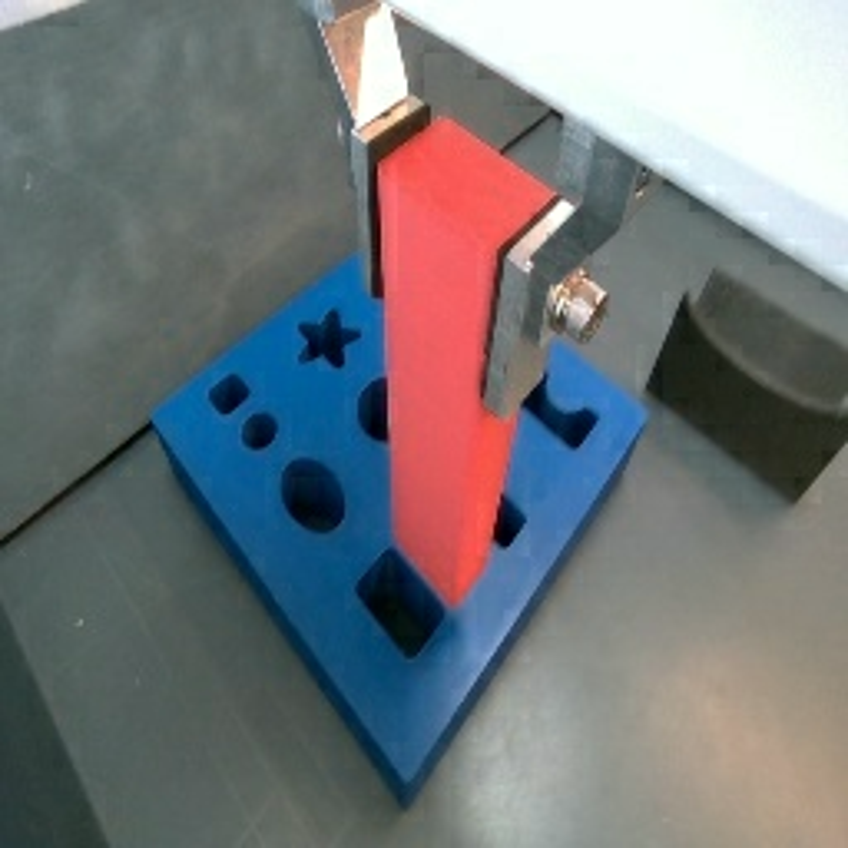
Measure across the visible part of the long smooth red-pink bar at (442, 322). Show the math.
Physical size ~ 14.3 cm
Edges: (406, 553), (472, 138)
Size in the image = sqrt((472 - 406)**2 + (553 - 138)**2) = 420 px
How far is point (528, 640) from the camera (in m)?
0.311
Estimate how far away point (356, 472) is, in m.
0.308
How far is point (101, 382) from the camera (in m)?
0.359
